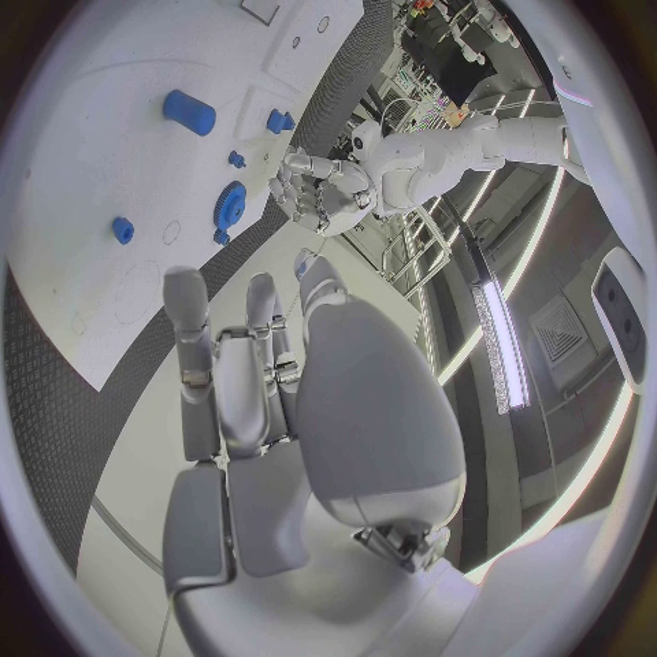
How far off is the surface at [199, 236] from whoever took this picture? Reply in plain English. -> I'd estimate 0.203 m.
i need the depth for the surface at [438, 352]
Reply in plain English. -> Approximately 2.443 m.
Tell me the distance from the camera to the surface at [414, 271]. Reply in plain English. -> Close to 2.807 m.
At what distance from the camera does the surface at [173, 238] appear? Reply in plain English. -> Looks like 0.157 m.
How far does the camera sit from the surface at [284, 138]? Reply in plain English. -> Its depth is about 0.250 m.
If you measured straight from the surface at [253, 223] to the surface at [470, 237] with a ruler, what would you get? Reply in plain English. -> They're about 0.779 m apart.
